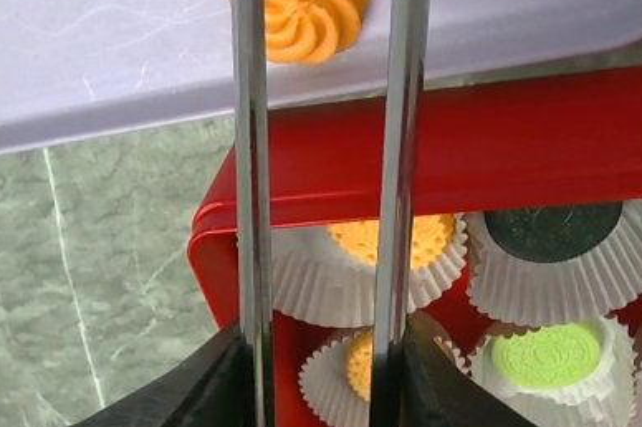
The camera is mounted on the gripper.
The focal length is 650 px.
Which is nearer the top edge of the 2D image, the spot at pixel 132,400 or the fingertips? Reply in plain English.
The fingertips are nearer the top of the 2D image than the spot at pixel 132,400.
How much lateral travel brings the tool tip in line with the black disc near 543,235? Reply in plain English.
To be in line with the black disc near 543,235, the fingertips should slide 0.072 m to the right.
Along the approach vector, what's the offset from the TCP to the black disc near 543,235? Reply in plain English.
Along the tool axis, the black disc near 543,235 sits beyond the tool tip by 0.067 m.
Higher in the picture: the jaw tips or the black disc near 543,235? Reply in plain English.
The black disc near 543,235 is higher in the picture.
